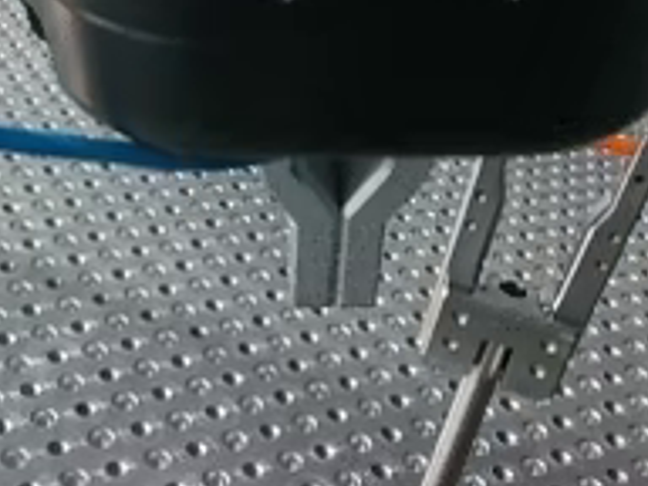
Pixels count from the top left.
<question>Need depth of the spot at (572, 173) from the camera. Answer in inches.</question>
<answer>23.5 inches.</answer>
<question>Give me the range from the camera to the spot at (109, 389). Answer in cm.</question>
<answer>35.2 centimeters.</answer>
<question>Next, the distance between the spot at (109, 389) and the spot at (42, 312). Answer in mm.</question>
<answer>48 millimeters.</answer>
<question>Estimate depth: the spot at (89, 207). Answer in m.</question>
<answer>0.448 meters.</answer>
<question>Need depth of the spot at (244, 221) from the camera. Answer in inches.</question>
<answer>18.5 inches.</answer>
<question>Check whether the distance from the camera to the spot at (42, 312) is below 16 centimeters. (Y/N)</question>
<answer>N.</answer>
